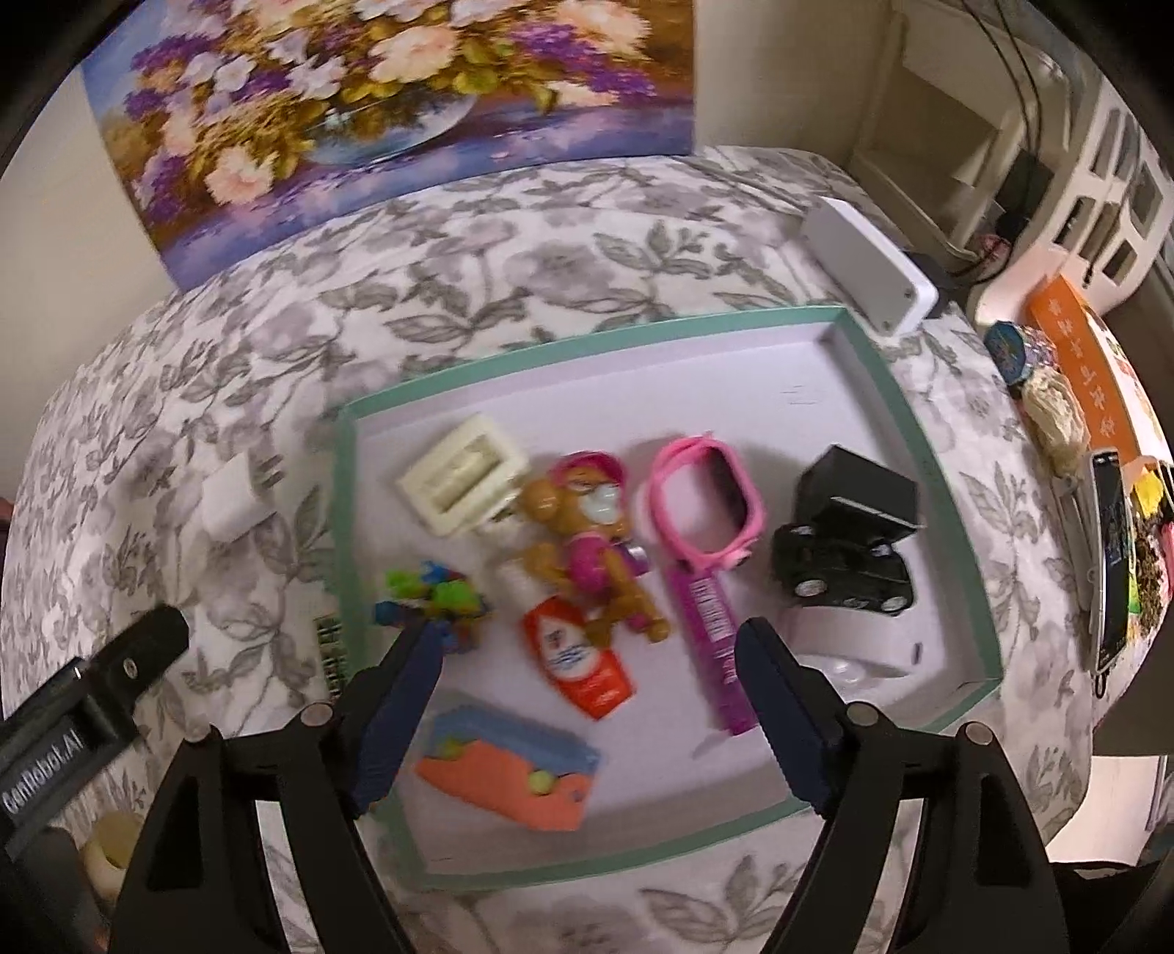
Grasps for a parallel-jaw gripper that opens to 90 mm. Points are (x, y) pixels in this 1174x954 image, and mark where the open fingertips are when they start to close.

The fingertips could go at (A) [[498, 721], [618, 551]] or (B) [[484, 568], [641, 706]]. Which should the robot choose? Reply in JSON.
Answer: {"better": "B", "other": "finger_hits_object"}

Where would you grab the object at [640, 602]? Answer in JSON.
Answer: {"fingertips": [[488, 605], [646, 478]]}

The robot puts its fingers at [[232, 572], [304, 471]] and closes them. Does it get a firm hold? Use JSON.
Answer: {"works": false, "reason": "slips"}

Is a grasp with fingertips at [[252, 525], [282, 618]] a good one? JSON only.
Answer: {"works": false, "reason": "finger_hits_object"}

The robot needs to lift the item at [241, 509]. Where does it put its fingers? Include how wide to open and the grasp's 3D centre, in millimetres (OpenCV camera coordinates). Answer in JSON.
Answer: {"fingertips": [[231, 453], [253, 564]], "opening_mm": 86, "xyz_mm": [-208, 0, 214]}

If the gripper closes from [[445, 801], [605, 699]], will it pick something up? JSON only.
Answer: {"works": false, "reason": "blocked"}

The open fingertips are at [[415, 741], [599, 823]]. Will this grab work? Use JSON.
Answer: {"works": true}

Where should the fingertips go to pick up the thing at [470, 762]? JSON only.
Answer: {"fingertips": [[490, 824], [533, 698]]}

